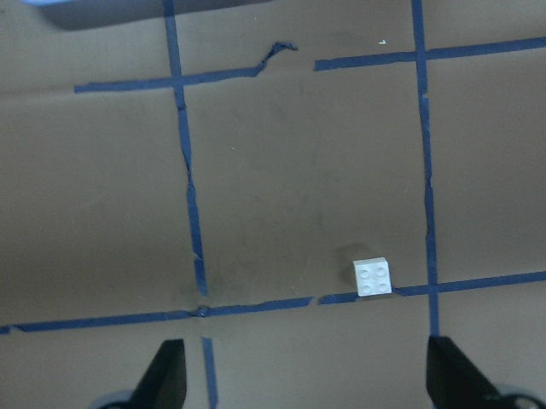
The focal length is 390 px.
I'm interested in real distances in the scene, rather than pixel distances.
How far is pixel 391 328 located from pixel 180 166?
10.80 inches

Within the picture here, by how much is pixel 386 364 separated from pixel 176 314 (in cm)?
22.8

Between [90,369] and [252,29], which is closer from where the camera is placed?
[252,29]

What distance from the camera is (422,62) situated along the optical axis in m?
0.386

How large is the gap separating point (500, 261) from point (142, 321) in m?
0.376

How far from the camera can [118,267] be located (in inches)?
15.87

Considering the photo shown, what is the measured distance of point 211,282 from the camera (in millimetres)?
406

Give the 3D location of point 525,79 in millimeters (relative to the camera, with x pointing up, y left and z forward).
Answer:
(121, -246, 389)

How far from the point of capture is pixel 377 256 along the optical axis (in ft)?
1.329

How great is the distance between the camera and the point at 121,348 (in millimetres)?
411

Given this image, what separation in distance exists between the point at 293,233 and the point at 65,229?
0.760 feet

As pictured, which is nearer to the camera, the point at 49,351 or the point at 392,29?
the point at 392,29

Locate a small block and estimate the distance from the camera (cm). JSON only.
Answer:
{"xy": [374, 276], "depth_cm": 38.4}

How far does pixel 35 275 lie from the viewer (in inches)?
15.86

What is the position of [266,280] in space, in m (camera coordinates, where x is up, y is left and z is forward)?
(-0.081, 0.012, 0.406)

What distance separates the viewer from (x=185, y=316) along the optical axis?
40.9cm

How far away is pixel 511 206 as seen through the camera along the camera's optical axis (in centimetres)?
40.1
